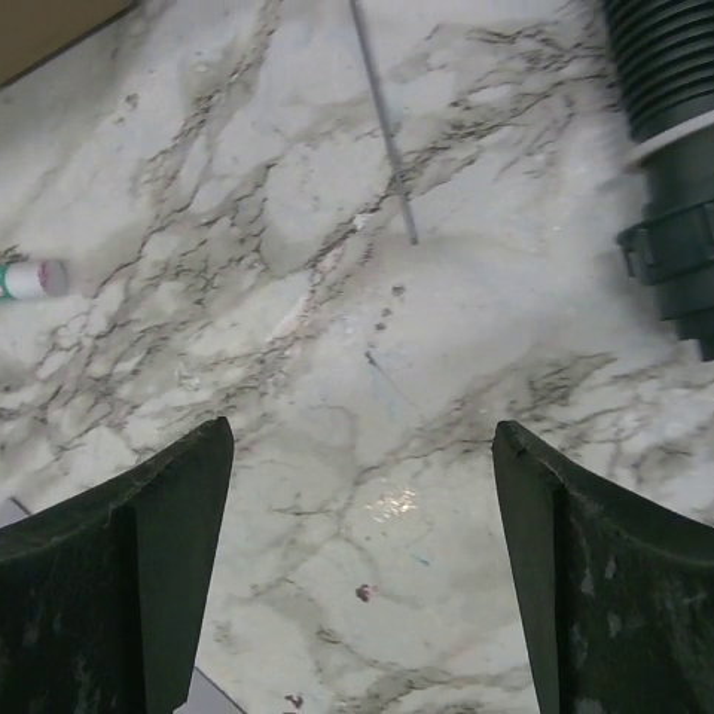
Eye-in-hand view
**Question:** How far across, left or right, is the green-and-white glue stick from the jaws? (in cm) Tell me briefly.
**Answer:** Maybe 19.1 cm to the left.

**Question:** gripper pushed 30 cm where it points... still short of the green-and-white glue stick? Return a boolean.
**Answer:** false

